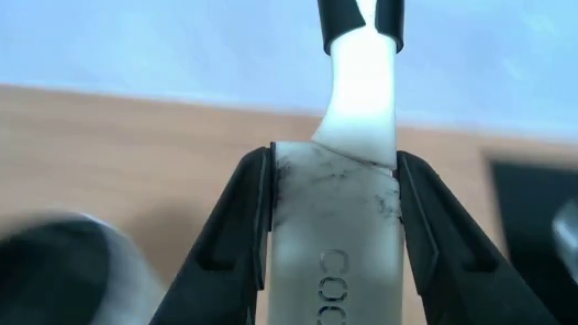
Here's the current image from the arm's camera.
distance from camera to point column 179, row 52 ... 66.8 cm
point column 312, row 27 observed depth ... 56.4 cm
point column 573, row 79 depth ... 51.3 cm
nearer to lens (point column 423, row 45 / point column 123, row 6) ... point column 423, row 45
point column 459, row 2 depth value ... 48.7 cm
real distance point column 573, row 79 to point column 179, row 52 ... 64.9 cm
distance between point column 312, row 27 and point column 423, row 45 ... 17.3 cm
